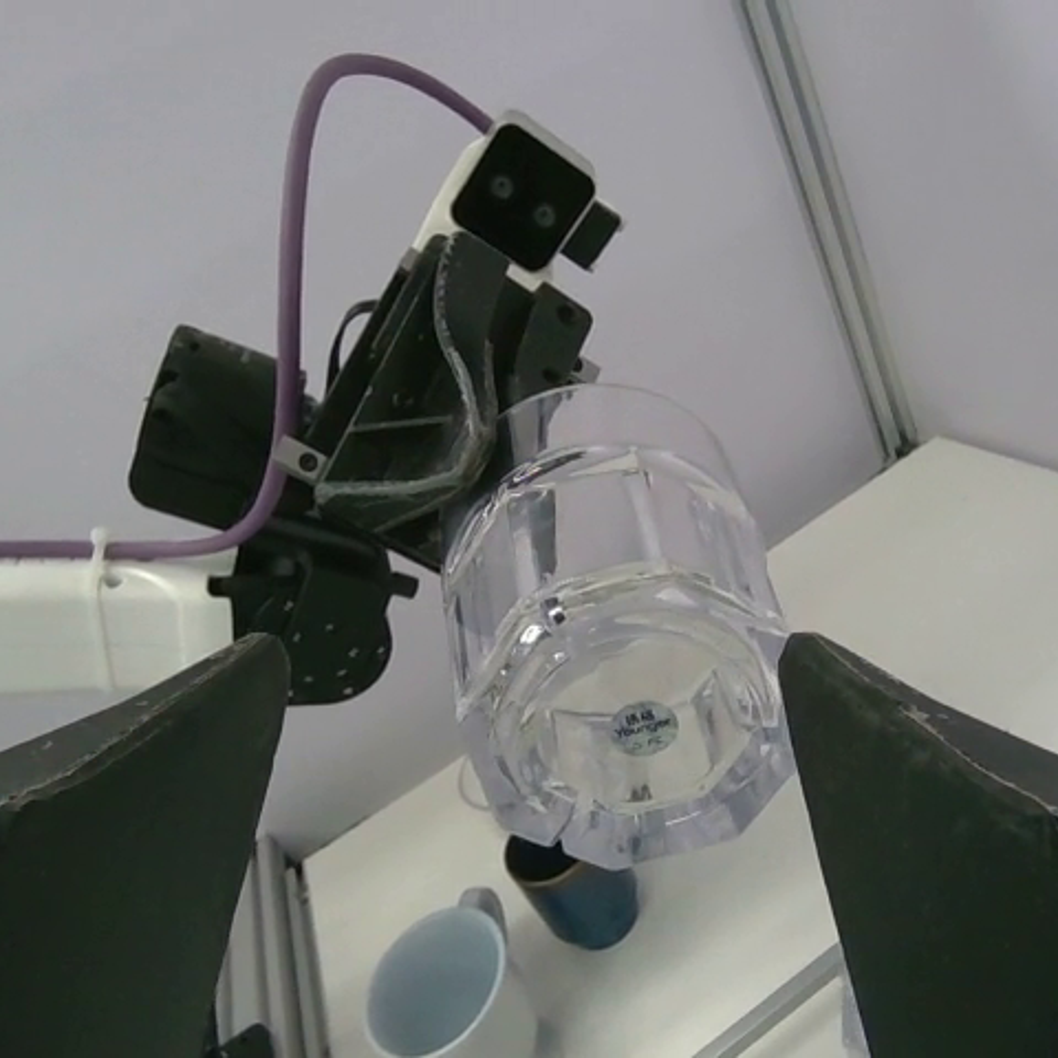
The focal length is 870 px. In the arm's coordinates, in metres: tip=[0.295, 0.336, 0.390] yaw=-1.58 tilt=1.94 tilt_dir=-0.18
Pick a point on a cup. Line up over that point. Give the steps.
Cup: at (450, 997)
Going straight down, the gripper lands at: (570, 721)
Offset right in the image ≈ -0.197 m
Offset up in the image ≈ 0.192 m, after correcting for the viewing angle (in raw pixels, the point is below the landing spot)
Image right, in the arm's axes = (cos(yaw), sin(yaw)) = (cos(-1.58), sin(-1.58)) = (-0.009, -1.000)
Image up, in the arm's axes = (-sin(yaw), cos(yaw)) = (1.000, -0.009)
Move = offset right · image right + offset up · image up = -0.197 · (-0.009, -1.000) + 0.192 · (1.000, -0.009) = (0.194, 0.195) m
New position = tip + move = (0.295, 0.336) + (0.194, 0.195) = (0.489, 0.531) m
Distance to move = √(0.194² + 0.195²) = 0.275 m
Already lined up (within 0.02 m)? 0.275 ≥ 0.02, so no
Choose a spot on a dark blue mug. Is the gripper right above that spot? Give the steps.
Dark blue mug: at (587, 902)
Going straight down, the gripper lands at: (570, 721)
Offset right in the image ≈ -0.112 m
Offset up in the image ≈ 0.231 m, after correcting for the viewing angle (in raw pixels, the point is below the landing spot)
Image right, in the arm's axes = (cos(yaw), sin(yaw)) = (cos(-1.58), sin(-1.58)) = (-0.009, -1.000)
Image up, in the arm's axes = (-sin(yaw), cos(yaw)) = (1.000, -0.009)
Move = offset right · image right + offset up · image up = -0.112 · (-0.009, -1.000) + 0.231 · (1.000, -0.009) = (0.232, 0.110) m
New position = tip + move = (0.295, 0.336) + (0.232, 0.110) = (0.527, 0.446) m
Distance to move = √(0.232² + 0.110²) = 0.257 m
Lined up (within 0.02 m)? 0.257 ≥ 0.02, so no
